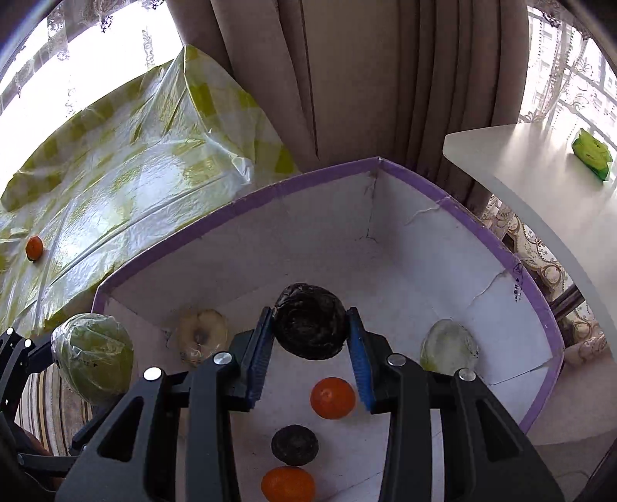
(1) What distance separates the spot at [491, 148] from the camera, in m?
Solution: Looks like 0.208 m.
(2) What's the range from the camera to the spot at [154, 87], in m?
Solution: Depth: 0.410 m.
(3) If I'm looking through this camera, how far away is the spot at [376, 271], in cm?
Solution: Its depth is about 26.9 cm.
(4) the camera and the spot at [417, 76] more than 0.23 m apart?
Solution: yes
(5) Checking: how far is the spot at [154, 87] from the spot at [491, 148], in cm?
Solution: It's about 74.5 cm.
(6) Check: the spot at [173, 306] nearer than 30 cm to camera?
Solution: yes
